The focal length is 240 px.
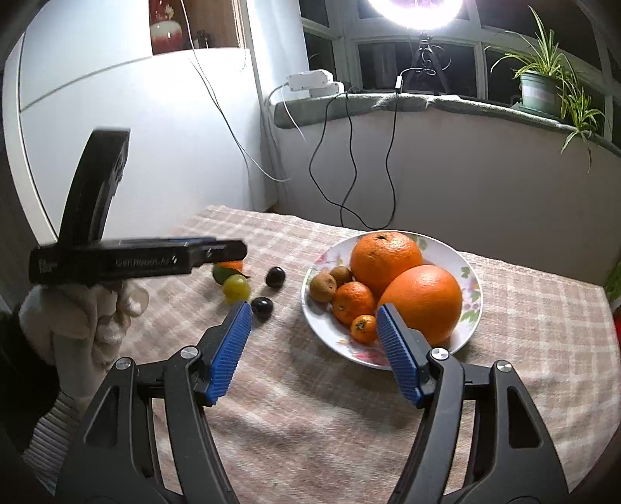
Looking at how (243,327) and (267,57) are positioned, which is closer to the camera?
(243,327)

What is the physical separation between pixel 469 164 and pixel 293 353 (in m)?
0.527

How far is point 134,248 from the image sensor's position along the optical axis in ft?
0.362

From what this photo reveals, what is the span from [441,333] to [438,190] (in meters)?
0.476

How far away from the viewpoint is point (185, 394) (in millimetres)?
54

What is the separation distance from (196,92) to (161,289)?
455mm

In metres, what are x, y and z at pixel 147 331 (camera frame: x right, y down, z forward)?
(-0.212, 0.111, 0.239)

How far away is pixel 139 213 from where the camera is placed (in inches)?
15.96

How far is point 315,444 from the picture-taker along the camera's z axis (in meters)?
0.130

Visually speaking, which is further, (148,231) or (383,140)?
(383,140)

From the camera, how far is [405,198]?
1.899 feet

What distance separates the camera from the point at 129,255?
108mm

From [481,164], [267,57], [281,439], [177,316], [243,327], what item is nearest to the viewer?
[243,327]

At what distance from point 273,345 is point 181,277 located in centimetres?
19.7

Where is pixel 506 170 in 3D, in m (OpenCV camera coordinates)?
(0.444, -0.169, 0.392)

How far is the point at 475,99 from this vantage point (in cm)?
83.6

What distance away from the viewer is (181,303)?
27.9 cm

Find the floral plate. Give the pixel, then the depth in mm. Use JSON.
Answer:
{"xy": [472, 273], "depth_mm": 208}
